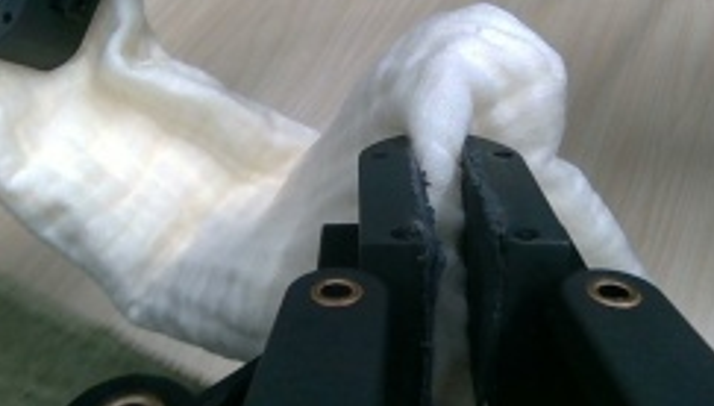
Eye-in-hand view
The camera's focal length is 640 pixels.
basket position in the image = no basket in this image
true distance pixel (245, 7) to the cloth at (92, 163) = 35cm
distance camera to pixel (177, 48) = 47cm
